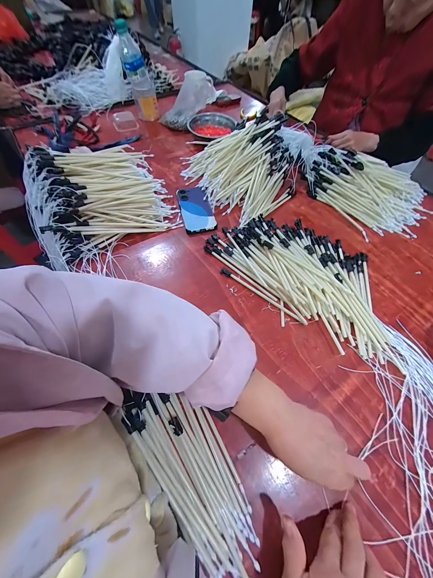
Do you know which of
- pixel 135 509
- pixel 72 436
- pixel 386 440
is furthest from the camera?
pixel 386 440

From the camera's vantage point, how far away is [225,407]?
0.760 feet

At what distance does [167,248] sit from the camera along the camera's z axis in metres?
0.477

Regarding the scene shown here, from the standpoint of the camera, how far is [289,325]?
0.396m

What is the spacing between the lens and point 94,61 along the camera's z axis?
3.051 ft

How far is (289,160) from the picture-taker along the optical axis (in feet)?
1.899

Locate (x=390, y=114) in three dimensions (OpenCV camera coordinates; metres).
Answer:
(0.581, -0.580, 0.691)

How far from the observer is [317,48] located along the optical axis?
0.751 m

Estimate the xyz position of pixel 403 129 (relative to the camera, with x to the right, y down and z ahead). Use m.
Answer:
(0.646, -0.549, 0.714)

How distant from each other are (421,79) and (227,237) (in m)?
0.769

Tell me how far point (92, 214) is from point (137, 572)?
52.0 centimetres

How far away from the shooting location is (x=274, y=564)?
0.247 meters

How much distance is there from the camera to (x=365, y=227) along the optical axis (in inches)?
21.07

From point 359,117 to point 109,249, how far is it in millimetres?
925

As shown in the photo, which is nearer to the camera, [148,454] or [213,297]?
[148,454]

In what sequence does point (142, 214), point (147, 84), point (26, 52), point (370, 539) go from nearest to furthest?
point (370, 539) → point (142, 214) → point (147, 84) → point (26, 52)

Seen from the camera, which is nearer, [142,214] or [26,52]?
[142,214]

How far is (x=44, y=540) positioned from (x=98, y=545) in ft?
0.147

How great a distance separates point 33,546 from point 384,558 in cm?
37.6

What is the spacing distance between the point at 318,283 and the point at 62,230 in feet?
1.718

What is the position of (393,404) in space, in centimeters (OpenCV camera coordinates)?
(28.3, 18.5, 33.1)

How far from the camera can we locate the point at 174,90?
932 millimetres

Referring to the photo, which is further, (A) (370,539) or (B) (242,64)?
(B) (242,64)
